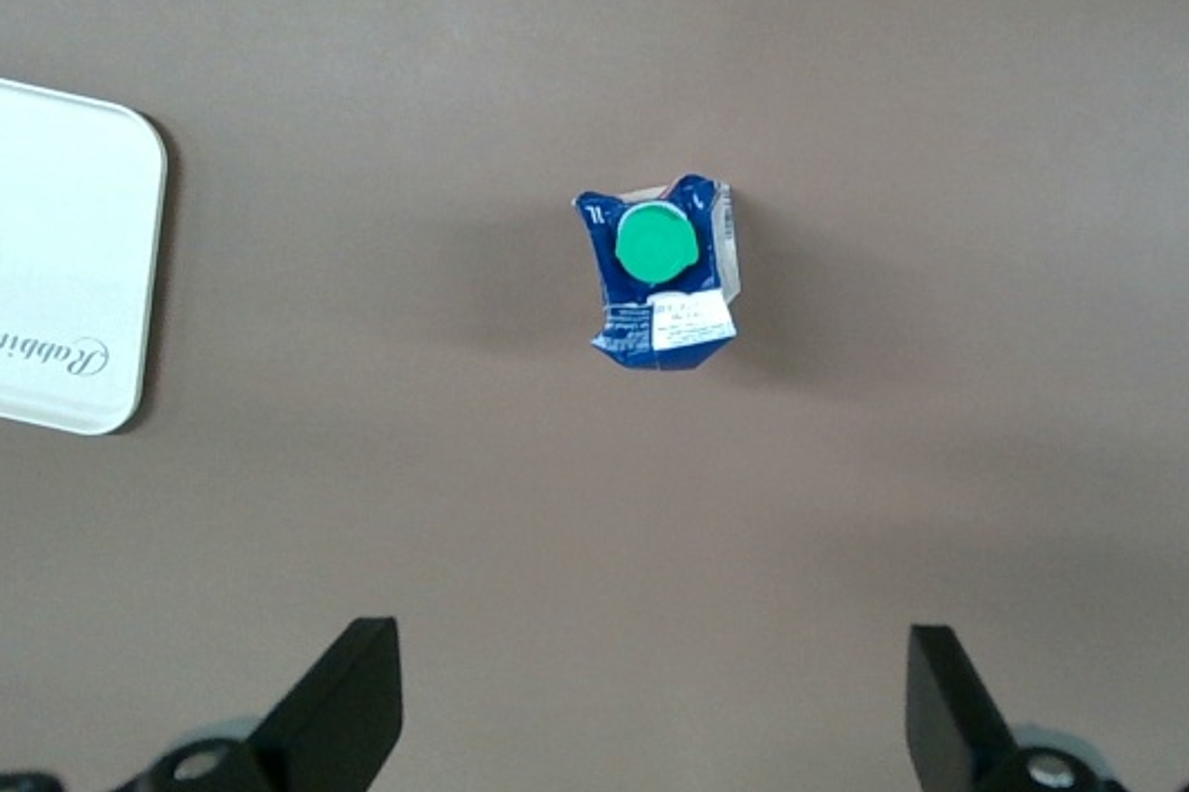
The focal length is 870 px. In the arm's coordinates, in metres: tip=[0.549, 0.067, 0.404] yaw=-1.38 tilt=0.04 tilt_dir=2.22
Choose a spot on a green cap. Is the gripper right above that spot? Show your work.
Green cap: pixel (656, 244)
Where the gripper would land: (716, 342)
Error right in the picture ≈ -0.019 m
Error up in the picture ≈ 0.070 m
Picture right, in the arm's axes = (cos(yaw), sin(yaw)) = (cos(-1.38), sin(-1.38)) = (0.190, -0.982)
Picture up, in the arm's axes = (-sin(yaw), cos(yaw)) = (0.982, 0.190)
Move = error right · picture right + error up · picture up = -0.019 · (0.190, -0.982) + 0.070 · (0.982, 0.190) = (0.065, 0.032) m
New position = tip + move = (0.549, 0.067) + (0.065, 0.032) = (0.614, 0.099) m
Length of the move = √(0.065² + 0.032²) = 0.072 m
Lined up (within 0.02 m)? 0.072 ≥ 0.02, so no
